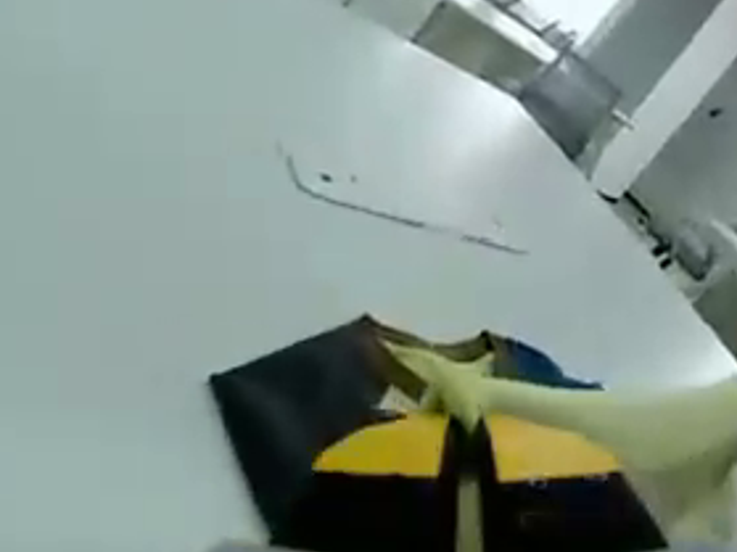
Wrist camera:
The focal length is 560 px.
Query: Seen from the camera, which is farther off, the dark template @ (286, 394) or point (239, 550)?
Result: the dark template @ (286, 394)
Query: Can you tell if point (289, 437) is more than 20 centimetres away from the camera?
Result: yes
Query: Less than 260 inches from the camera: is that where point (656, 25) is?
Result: yes
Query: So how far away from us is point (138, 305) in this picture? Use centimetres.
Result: 26.9 centimetres
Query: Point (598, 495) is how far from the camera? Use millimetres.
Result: 83 millimetres
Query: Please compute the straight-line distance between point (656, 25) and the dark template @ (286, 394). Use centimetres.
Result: 474.7 centimetres
